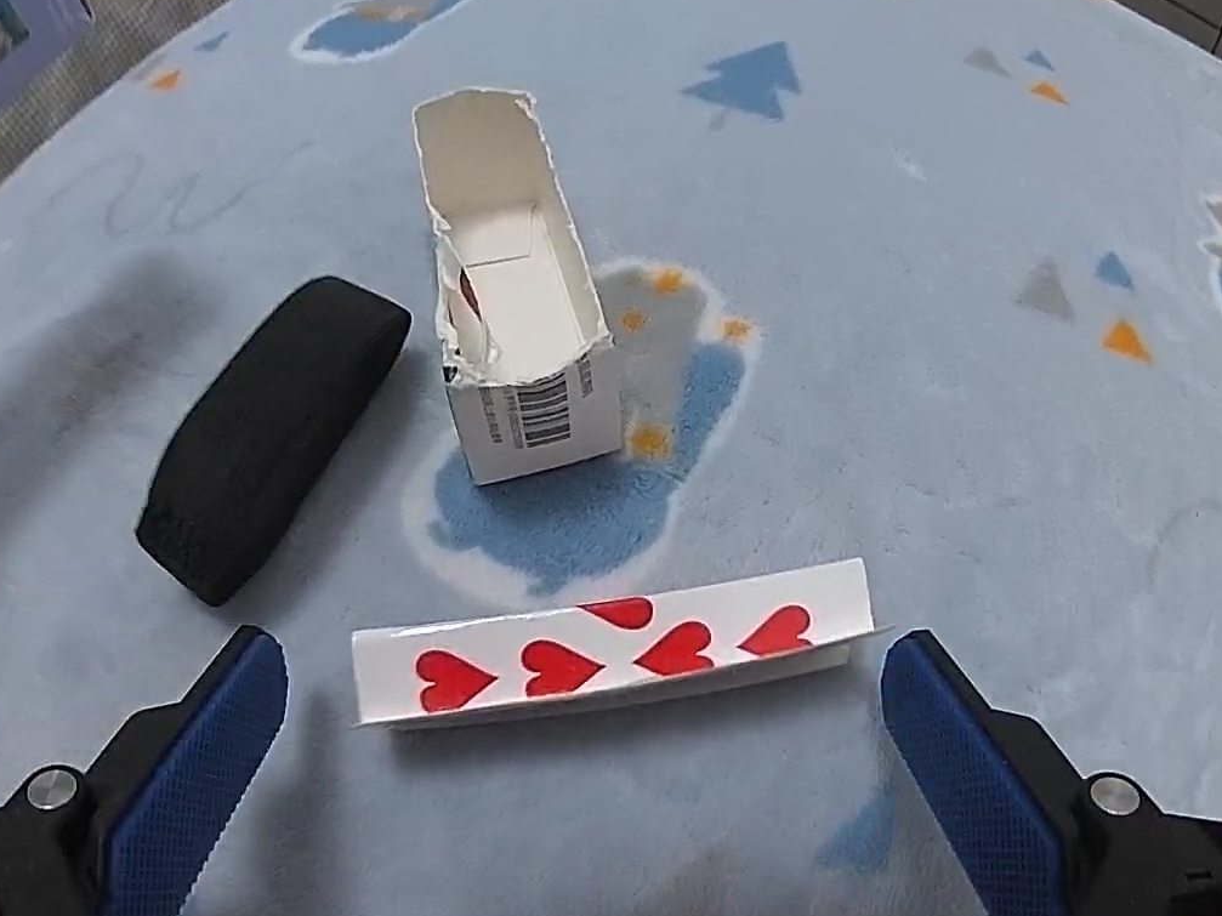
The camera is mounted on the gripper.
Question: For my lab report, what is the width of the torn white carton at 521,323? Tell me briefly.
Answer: Probably around 2.6 centimetres.

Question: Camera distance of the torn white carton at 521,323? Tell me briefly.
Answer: 12.1 centimetres, roughly.

